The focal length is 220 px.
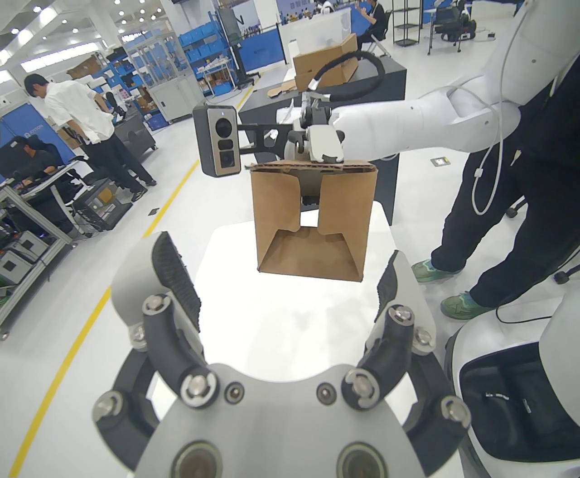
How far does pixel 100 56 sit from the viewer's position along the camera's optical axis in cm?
468.6

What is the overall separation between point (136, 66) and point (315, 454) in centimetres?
644.2

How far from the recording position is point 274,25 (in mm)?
5056

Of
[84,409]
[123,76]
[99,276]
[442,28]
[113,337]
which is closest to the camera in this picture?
[84,409]

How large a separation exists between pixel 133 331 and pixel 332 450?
78 millimetres

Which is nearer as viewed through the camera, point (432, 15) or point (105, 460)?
point (105, 460)

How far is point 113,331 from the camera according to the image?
4.741 ft

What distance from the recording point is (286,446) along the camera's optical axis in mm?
48

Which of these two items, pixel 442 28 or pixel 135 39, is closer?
pixel 442 28

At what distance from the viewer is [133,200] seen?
277.7cm

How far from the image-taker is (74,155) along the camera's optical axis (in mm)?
2422

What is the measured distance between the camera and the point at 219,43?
473.4 cm

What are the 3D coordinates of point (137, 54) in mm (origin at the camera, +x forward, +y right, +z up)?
(4248, -3079, 3967)

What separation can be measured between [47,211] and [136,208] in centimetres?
90.1

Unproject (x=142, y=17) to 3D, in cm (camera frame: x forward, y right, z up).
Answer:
(462.2, -335.9, 536.5)

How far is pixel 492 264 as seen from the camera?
3.547ft

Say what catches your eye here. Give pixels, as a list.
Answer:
- carton (312, 212)

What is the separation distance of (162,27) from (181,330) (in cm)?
665.0
